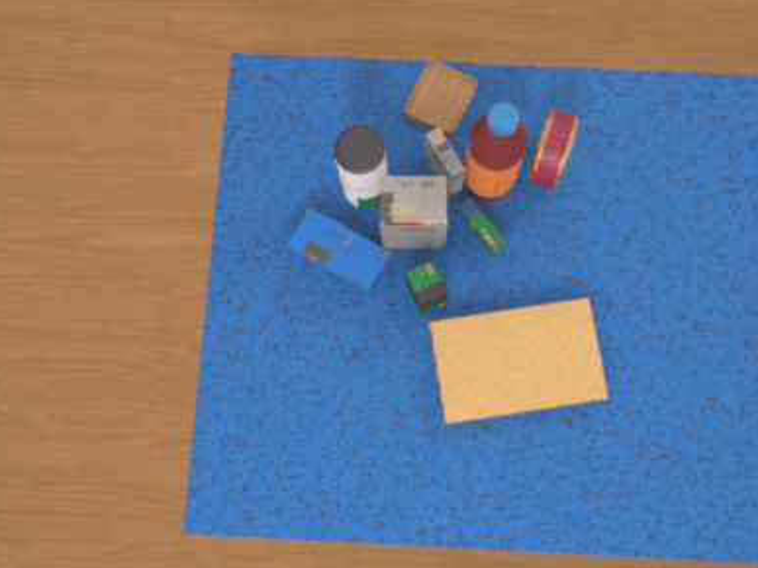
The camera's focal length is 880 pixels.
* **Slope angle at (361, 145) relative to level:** 0°
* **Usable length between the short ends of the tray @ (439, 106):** 71 millimeters
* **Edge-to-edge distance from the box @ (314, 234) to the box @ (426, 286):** 31 millimeters
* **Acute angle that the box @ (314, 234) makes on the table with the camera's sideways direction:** 30°
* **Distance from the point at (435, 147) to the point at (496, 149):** 94 millimeters
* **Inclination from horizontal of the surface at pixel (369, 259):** 0°
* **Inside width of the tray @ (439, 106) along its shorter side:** 61 millimeters
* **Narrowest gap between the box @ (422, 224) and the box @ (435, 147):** 12 millimeters
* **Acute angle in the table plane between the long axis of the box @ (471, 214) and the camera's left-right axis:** 52°
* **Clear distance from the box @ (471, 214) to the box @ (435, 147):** 17 millimeters
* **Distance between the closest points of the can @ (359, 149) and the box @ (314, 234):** 32 millimeters
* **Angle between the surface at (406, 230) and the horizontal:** 89°
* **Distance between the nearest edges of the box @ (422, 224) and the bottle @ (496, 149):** 34 millimeters
